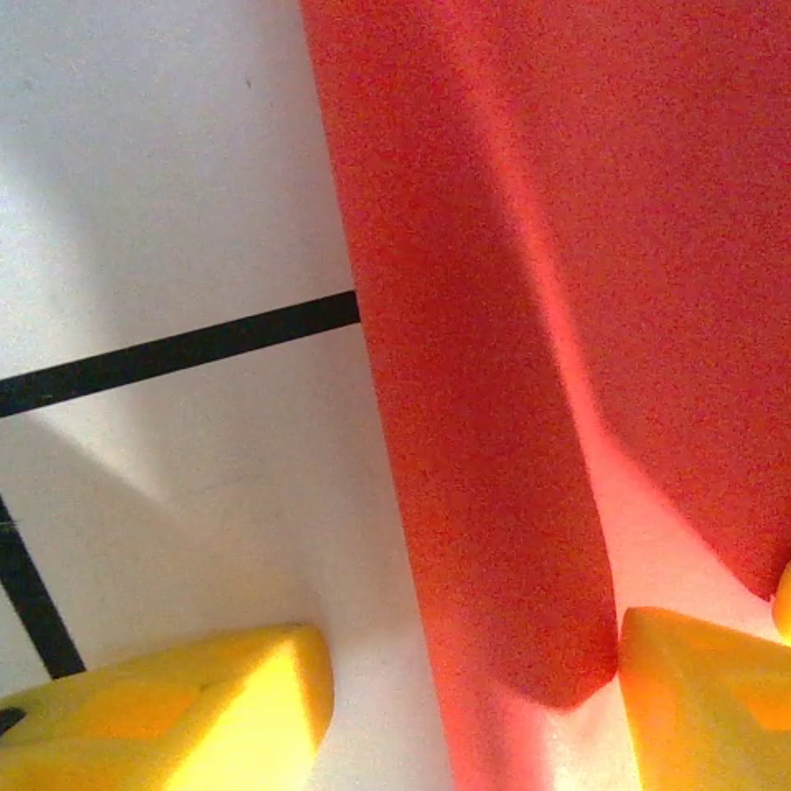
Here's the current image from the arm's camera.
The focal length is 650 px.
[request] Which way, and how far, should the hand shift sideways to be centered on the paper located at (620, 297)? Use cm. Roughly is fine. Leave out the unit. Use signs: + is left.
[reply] -2
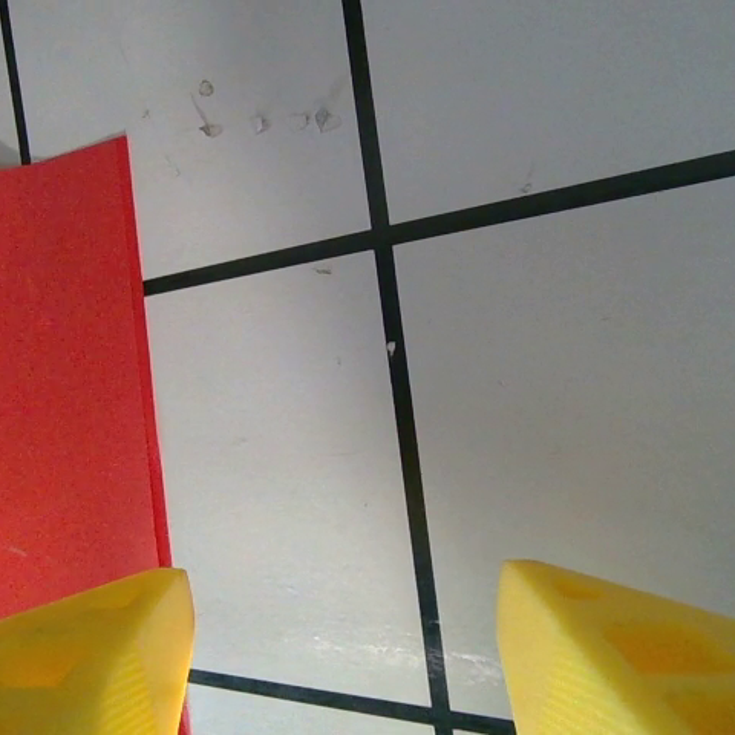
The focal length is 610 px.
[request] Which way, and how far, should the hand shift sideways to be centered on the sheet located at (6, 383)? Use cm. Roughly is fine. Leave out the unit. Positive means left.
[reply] +10
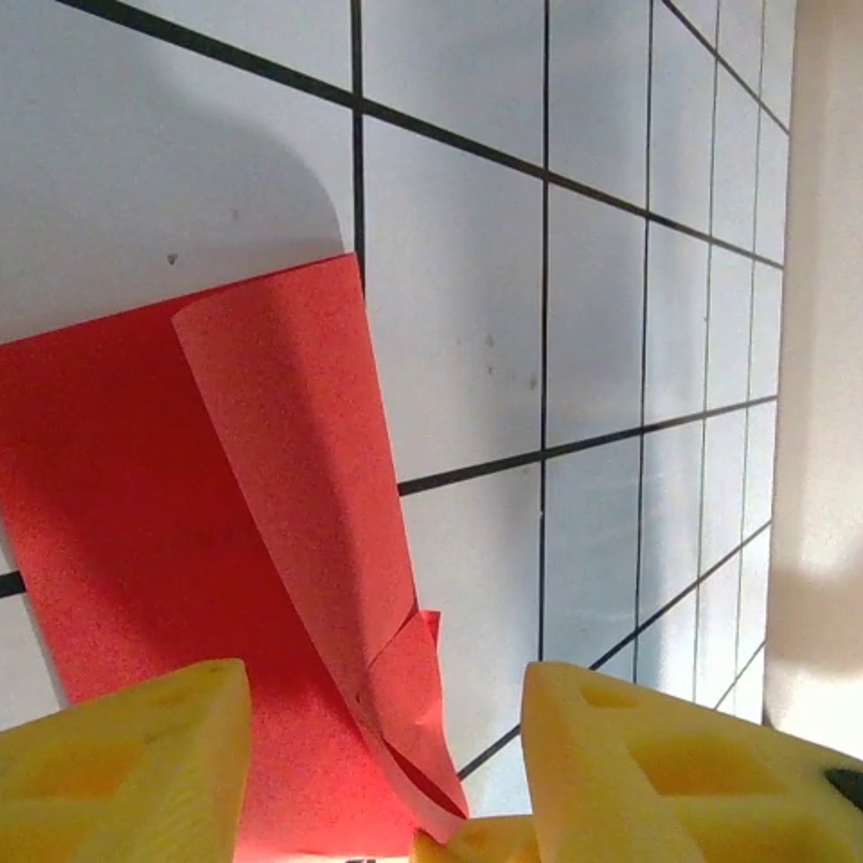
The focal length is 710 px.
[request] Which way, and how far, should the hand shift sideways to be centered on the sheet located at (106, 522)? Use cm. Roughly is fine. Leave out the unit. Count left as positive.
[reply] +5
